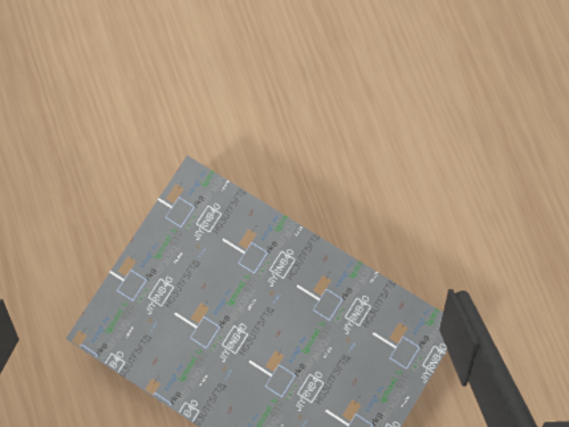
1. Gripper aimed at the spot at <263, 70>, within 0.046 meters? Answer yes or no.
Yes
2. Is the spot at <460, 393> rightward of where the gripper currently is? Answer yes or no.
Yes
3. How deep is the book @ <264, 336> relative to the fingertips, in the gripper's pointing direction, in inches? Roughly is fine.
5 inches
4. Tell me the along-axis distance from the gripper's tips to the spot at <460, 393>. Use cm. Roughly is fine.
13 centimeters
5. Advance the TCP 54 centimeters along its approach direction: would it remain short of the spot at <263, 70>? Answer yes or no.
No
